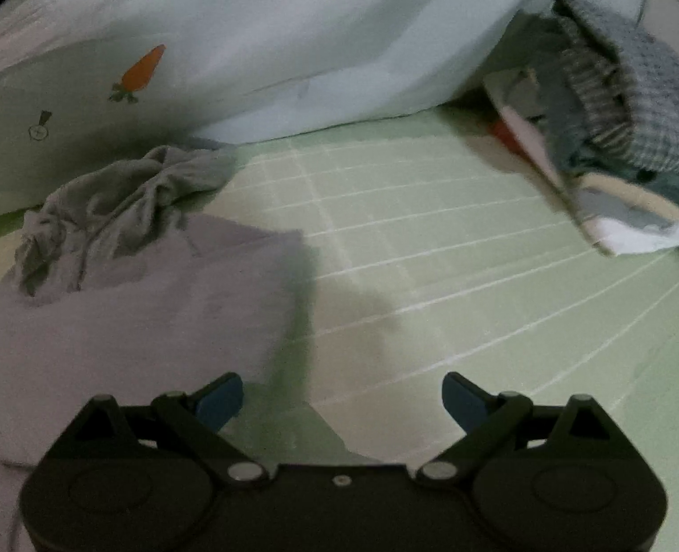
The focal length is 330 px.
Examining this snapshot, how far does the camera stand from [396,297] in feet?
0.773

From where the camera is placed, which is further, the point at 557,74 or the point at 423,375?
the point at 557,74

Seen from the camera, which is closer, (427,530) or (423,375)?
(427,530)

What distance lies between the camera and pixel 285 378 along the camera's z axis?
0.193 m

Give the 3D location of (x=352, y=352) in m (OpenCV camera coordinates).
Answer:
(0.008, 0.048, 0.206)

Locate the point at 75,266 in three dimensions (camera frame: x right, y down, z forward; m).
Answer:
(-0.239, -0.013, 0.230)

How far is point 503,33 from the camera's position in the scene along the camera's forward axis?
1.010 ft

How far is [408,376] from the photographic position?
196mm

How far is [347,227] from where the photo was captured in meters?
0.283

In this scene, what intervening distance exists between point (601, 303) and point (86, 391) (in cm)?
42.3

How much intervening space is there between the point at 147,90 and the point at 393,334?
1.041 ft

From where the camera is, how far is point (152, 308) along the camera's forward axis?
0.681ft

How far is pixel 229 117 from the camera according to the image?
0.325 meters

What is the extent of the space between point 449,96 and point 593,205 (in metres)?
0.263

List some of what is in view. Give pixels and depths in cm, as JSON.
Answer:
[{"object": "bare sheet", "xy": [472, 261], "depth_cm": 26.2}]

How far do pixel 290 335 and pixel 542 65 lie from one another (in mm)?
393

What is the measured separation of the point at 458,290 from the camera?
0.241 metres

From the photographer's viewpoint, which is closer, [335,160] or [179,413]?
[179,413]
